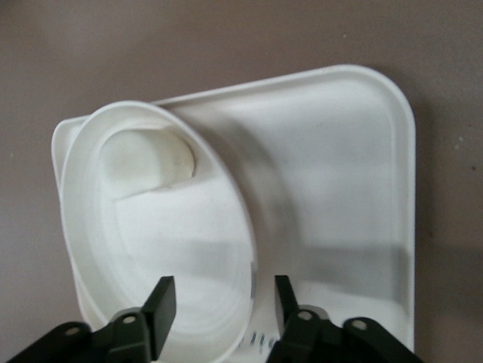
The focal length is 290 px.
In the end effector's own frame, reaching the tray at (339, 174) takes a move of 63 mm right, 64 mm up and 2 mm forward.
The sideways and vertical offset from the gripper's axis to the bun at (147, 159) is 48 mm left and 72 mm up.
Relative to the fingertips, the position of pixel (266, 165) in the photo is higher.
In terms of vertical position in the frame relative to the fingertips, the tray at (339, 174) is further up.
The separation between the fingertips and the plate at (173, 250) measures 87 mm.
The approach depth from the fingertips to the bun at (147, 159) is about 24 mm.
